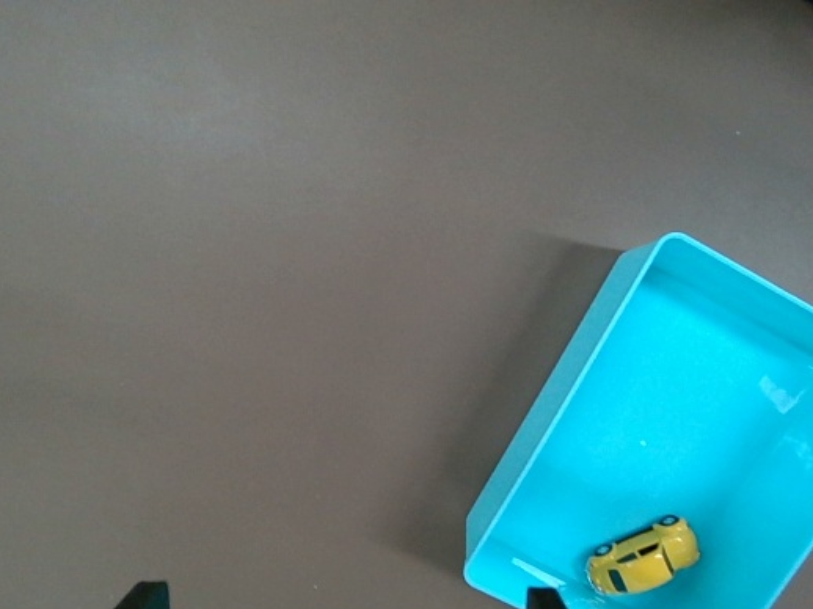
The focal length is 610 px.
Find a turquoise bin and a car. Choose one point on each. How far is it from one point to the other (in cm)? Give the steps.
Turquoise bin: pixel (705, 399), depth ≈ 56.3 cm
Car: pixel (642, 561), depth ≈ 55.2 cm
Difference in the image plane ≈ 16.0 cm
Depth difference = 56.3 − 55.2 = 1.1 cm
Total distance = √(difference in the image plane² + depth difference²) = √(16.0² + 1.1²) = 16.0 cm
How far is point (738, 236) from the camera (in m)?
0.54
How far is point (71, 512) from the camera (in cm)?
60.1
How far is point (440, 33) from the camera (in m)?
0.51
